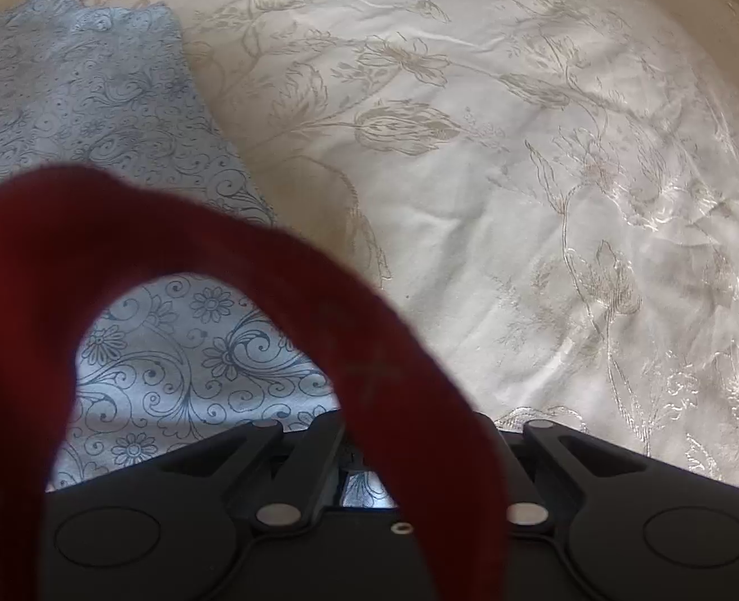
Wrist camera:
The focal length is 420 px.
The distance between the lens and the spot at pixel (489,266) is 19.5 cm.
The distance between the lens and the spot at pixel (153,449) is 13.6 cm.
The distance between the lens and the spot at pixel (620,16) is 44.7 cm.
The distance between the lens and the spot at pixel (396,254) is 19.4 cm.
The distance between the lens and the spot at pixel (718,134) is 33.1 cm.
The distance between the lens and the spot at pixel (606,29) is 39.1 cm.
